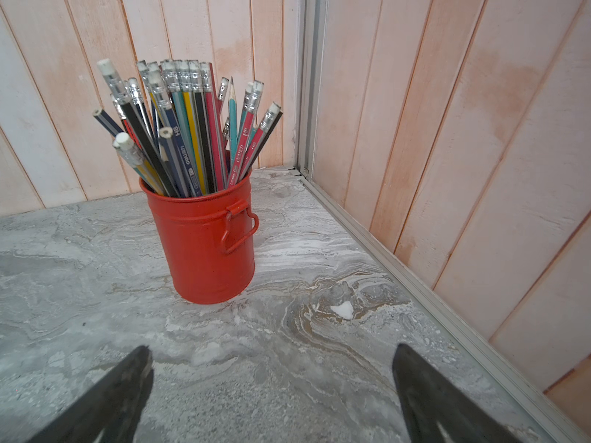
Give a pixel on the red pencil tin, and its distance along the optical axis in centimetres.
x=207, y=246, 20 cm
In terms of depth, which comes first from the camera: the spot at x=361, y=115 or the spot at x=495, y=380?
spot at x=495, y=380
